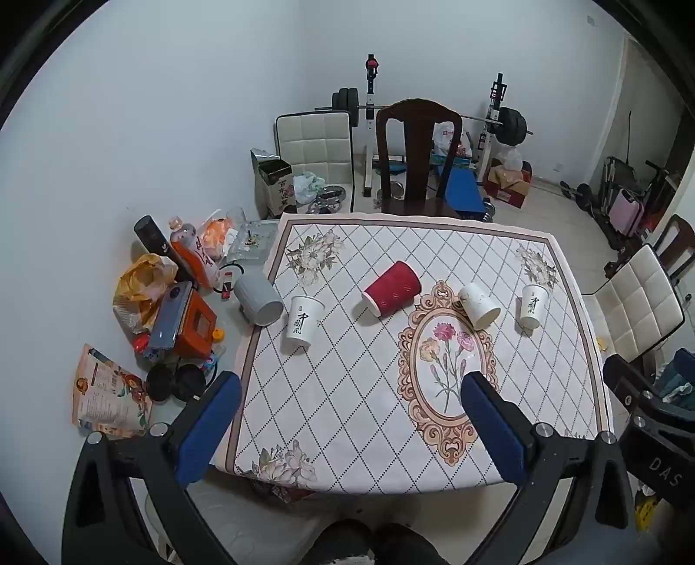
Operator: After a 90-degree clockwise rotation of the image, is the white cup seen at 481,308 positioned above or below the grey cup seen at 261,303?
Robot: Below.
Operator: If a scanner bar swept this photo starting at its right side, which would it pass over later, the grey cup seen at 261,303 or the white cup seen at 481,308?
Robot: The grey cup.
